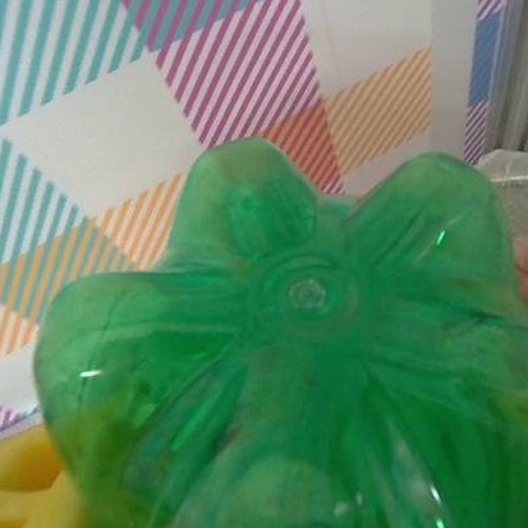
in-plane offset from the gripper's centerline to the green plastic bottle at x=327, y=364:
right: 0.0 cm, then up: 2.8 cm
